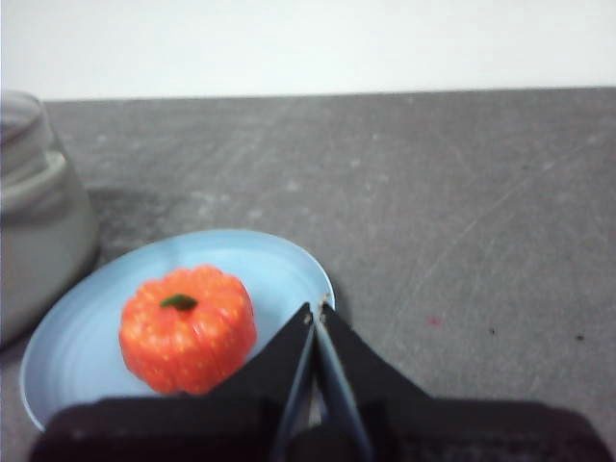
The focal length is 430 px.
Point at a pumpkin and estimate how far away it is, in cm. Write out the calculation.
Position in the image: (187, 327)
Edge pixels: (119, 342), (253, 321)
Size in pixels = √((253 − 119)² + (342 − 321)²) = 136 px
Real size ≈ 7.6 cm
Distance = focal length × real size / size in pixels = 430 × 7.6 / 136 = 24.0 cm
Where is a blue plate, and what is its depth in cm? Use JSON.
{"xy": [73, 365], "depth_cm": 28.8}
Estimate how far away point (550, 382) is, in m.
0.26
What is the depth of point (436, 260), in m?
0.36
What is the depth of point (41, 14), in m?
0.79
